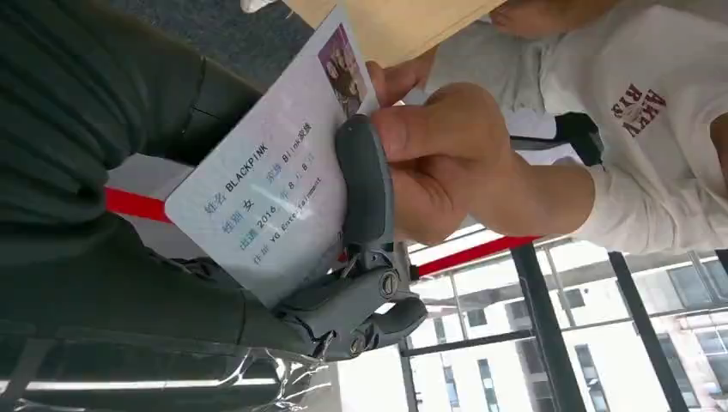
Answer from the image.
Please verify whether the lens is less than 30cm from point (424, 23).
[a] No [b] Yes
[a] No
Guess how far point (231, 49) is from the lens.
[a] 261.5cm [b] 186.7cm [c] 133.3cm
[c] 133.3cm
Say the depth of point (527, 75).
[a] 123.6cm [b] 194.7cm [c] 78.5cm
[c] 78.5cm
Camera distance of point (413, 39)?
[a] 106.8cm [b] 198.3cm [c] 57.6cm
[c] 57.6cm
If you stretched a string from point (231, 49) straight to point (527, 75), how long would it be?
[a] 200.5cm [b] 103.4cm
[b] 103.4cm
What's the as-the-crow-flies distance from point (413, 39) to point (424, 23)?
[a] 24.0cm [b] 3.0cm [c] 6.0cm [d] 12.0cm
[b] 3.0cm
